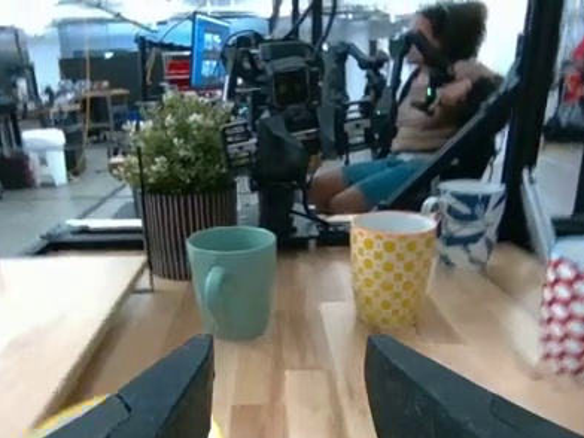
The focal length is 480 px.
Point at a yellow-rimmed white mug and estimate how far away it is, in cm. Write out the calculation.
Position in the image: (392, 236)
Edge pixels: (352, 269), (431, 269)
Size in pixels = 431 - 352 = 79 px
Real size ≈ 7.7 cm
Depth = focal length * real size / size in pixels = 480 * 7.7 / 79 = 46.8 cm
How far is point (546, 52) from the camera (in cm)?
64.6
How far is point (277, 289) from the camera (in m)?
0.59
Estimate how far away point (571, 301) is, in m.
0.38
